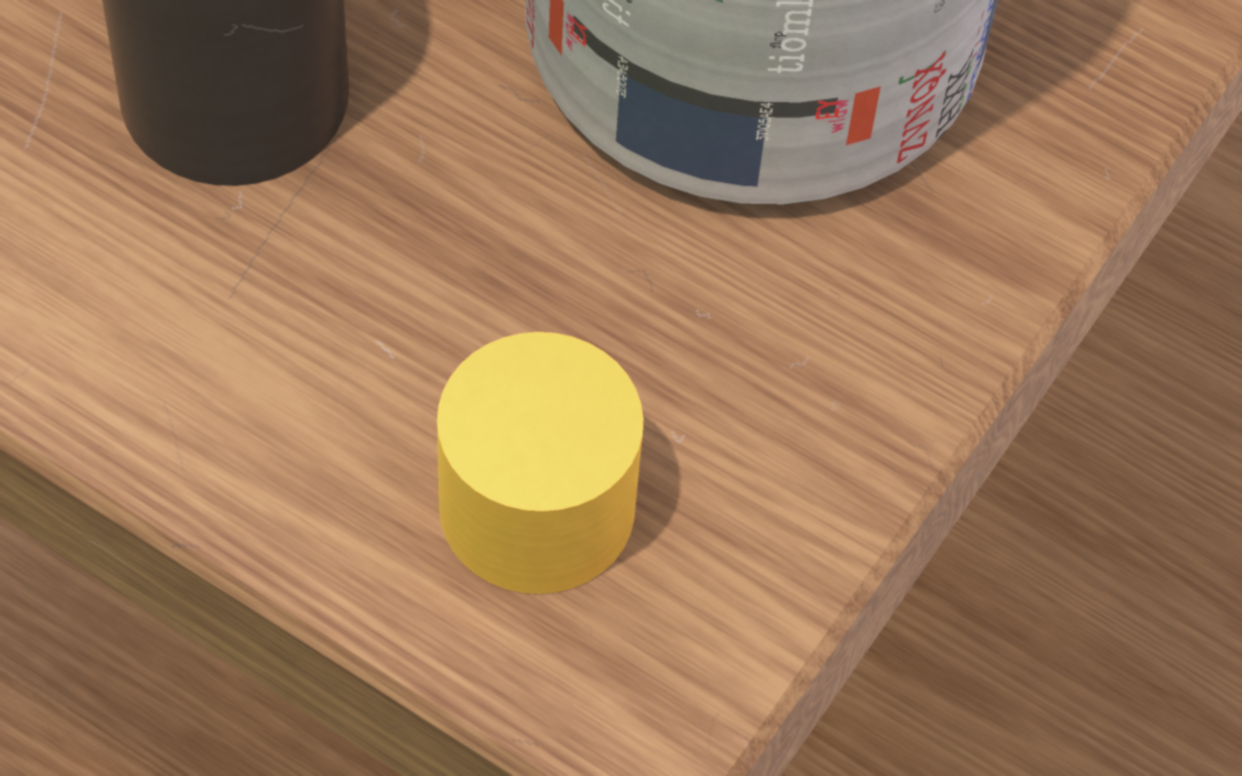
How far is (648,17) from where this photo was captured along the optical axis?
438 mm

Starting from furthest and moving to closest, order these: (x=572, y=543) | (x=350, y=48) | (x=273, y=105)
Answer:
(x=350, y=48)
(x=273, y=105)
(x=572, y=543)

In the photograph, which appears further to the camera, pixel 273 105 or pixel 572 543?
pixel 273 105

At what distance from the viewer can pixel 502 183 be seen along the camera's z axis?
477mm

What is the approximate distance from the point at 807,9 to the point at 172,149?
105mm

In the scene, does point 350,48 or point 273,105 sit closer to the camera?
point 273,105

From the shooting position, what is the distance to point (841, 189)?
0.470m

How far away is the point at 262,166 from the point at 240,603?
7.2 centimetres

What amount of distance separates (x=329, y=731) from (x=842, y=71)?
92.3 centimetres

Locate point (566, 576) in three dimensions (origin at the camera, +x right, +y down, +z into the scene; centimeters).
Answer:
(-0.8, 2.7, 43.8)

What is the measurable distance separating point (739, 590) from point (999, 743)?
91.9 centimetres

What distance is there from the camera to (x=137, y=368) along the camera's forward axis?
0.458m

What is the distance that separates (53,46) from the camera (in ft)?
1.596

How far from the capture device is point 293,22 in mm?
446

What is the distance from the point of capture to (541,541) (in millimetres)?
427

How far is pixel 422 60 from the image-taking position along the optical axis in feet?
1.602

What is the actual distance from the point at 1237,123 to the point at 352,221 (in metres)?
1.103

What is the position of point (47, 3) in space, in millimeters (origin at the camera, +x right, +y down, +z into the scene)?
(-92, -61, 491)

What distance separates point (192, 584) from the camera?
0.447 metres

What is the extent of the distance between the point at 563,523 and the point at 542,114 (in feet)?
0.284

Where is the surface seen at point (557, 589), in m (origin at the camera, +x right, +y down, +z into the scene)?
(-0.009, 0.029, 0.440)

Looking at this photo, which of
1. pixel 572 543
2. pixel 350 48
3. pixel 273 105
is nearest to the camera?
pixel 572 543
